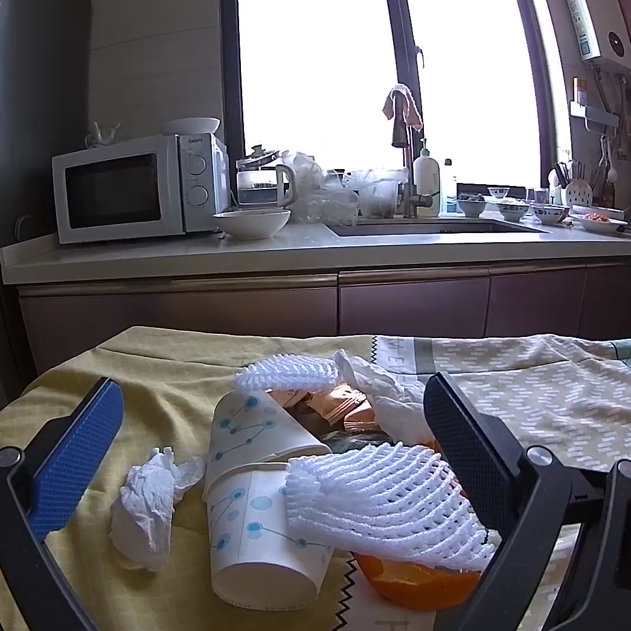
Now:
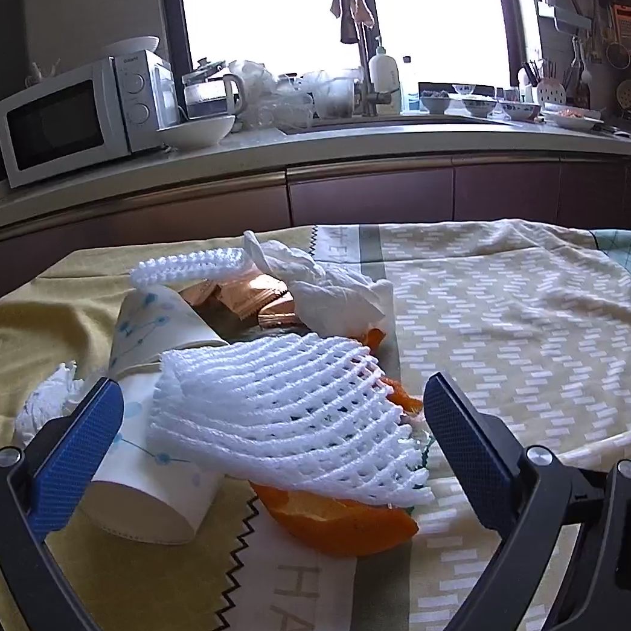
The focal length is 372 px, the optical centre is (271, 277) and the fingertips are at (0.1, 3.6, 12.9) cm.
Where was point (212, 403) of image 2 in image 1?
[344, 500]
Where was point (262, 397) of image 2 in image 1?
[380, 495]
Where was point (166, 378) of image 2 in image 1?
[302, 480]
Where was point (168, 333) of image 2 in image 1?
[276, 436]
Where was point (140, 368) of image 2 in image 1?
[258, 465]
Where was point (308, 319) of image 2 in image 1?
[390, 429]
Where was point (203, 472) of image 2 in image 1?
[327, 553]
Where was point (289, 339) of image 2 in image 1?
[385, 448]
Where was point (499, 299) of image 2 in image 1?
[534, 410]
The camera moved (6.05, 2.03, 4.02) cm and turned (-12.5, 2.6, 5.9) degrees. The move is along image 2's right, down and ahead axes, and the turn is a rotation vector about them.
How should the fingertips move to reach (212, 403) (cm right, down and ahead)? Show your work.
Match in image 1: (344, 500)
Lens distortion: too large to triangulate
Depth by eye: about 13.6 cm
Right of the camera: about -2.3 cm
Down from the camera: about 4.8 cm
From the fingertips = (right, down, depth) - fingertips = (-2.3, 4.8, 13.6) - (0.1, 3.6, 12.9) = (-2.4, 1.2, 0.7) cm
Is that point where the fingertips would close? maybe
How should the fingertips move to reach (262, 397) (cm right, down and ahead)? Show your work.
Match in image 1: (380, 495)
Lens distortion: too large to triangulate
Depth by eye: about 14.0 cm
Right of the camera: about -0.4 cm
Down from the camera: about 4.7 cm
From the fingertips = (right, down, depth) - fingertips = (-0.4, 4.7, 14.0) - (0.1, 3.6, 12.9) = (-0.5, 1.1, 1.1) cm
Is that point where the fingertips would close? maybe
